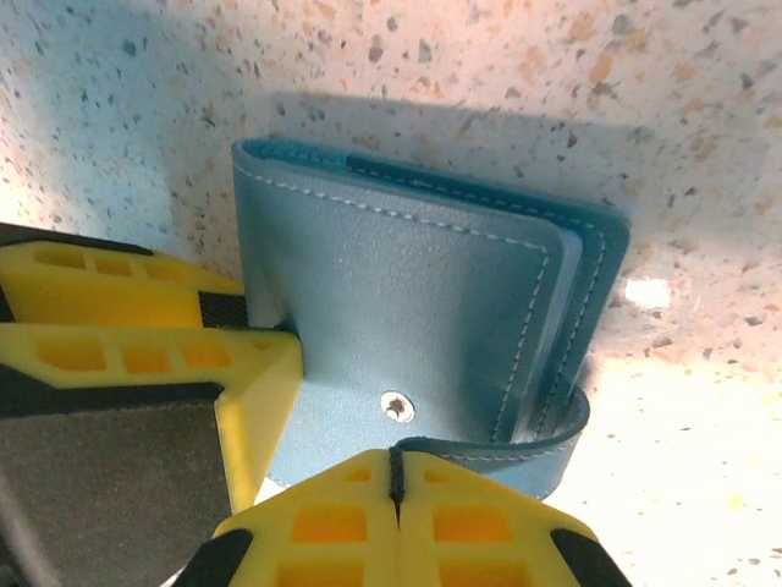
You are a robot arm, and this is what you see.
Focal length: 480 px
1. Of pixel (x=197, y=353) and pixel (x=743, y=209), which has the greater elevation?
pixel (x=197, y=353)
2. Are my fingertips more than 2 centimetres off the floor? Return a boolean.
true
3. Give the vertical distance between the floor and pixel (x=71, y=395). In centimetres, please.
6.2
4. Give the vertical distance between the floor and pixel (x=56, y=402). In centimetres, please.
6.4
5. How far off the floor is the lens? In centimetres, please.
9.4
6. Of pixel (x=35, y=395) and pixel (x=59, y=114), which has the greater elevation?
pixel (x=35, y=395)
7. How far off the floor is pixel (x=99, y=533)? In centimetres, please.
6.8
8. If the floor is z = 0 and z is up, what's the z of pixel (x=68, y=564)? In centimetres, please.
7.2
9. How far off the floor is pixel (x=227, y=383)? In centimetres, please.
4.2
